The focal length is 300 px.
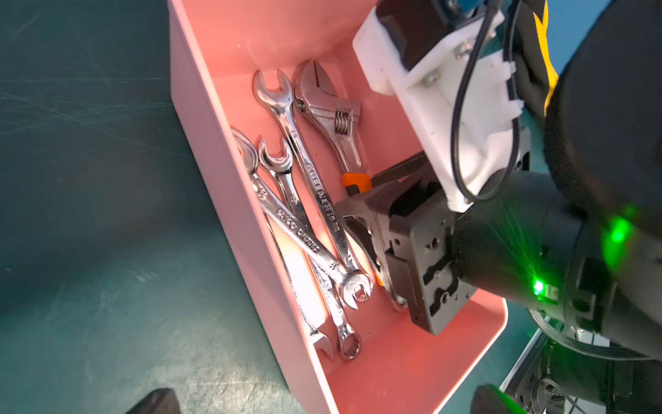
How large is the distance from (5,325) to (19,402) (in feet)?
0.111

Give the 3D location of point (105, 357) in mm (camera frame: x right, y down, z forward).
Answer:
(-116, 72, 155)

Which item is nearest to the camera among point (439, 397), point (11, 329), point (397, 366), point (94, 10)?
point (11, 329)

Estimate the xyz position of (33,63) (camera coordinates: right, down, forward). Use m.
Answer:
(-0.145, -0.066, 0.145)

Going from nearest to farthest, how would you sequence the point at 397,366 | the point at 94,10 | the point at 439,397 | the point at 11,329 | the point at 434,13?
1. the point at 434,13
2. the point at 11,329
3. the point at 94,10
4. the point at 439,397
5. the point at 397,366

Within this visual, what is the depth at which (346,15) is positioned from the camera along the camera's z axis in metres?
0.192

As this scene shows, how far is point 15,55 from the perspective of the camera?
141mm

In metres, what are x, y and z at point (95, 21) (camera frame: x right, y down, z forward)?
(-0.126, -0.093, 0.159)

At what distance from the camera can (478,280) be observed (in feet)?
0.511

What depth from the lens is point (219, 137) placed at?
0.396 feet

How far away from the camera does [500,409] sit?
7.7 centimetres

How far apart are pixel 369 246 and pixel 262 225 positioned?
114mm

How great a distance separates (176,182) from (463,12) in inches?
6.48

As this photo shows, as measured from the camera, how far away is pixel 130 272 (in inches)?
6.41

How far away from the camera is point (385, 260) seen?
17.4 cm

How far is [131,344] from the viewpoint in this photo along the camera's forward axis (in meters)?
0.162

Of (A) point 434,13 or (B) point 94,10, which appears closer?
(A) point 434,13

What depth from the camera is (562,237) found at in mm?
123

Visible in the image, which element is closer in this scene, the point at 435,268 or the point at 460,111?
the point at 460,111

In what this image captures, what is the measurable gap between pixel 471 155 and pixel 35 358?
0.721 ft

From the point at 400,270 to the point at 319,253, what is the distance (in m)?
0.075

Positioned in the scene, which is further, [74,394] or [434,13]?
[74,394]

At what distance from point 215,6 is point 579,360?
0.515 metres
